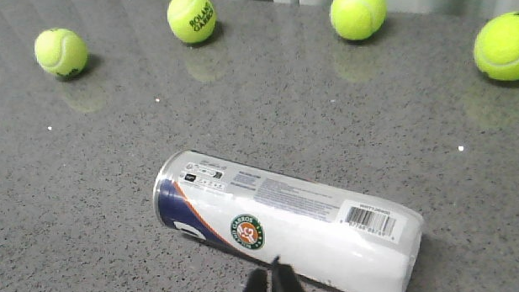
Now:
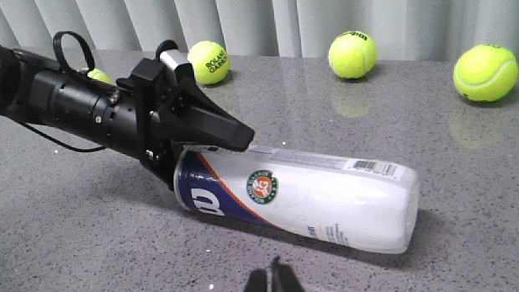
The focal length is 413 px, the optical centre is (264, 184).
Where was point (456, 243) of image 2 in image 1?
[468, 274]
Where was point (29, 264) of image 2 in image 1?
[17, 285]
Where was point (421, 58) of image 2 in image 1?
[435, 11]
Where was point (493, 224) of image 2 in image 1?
[509, 250]
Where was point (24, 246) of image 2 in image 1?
[9, 262]
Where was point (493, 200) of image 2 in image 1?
[510, 219]
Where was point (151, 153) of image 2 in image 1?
moved
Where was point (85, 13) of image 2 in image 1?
out of view
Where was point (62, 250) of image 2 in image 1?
[49, 269]
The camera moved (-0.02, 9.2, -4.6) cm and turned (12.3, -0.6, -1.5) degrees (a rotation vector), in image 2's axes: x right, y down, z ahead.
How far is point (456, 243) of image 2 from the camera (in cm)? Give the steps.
Same point in image 1: (468, 274)
Lens distortion: small
With the camera's turn undone = (468, 274) rotated by (-12.3, 0.6, 1.5) degrees = (485, 380)
Parallax in y = 380 - 243 = 137 px
Pixels from centre = 380 - 184 = 196 px
Depth = (focal length × move down - pixels from centre × move ahead) / parallax = (413 × 9.2 - 196 × (-4.6)) / 137 = (3799.6 - (-901.6)) / 137 = 4701.2 / 137 = 34.3 cm
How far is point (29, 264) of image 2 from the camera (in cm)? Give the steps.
Same point in image 1: (17, 285)
Lens distortion: small
With the camera's turn undone = (17, 285) rotated by (-12.3, 0.6, 1.5) degrees = (0, 378)
Parallax in y = 378 - 264 = 114 px
Pixels from centre = 378 - 184 = 194 px
Depth = (focal length × move down - pixels from centre × move ahead) / parallax = (413 × 9.2 - 194 × (-4.6)) / 114 = (3799.6 - (-892.4)) / 114 = 4692 / 114 = 41.2 cm
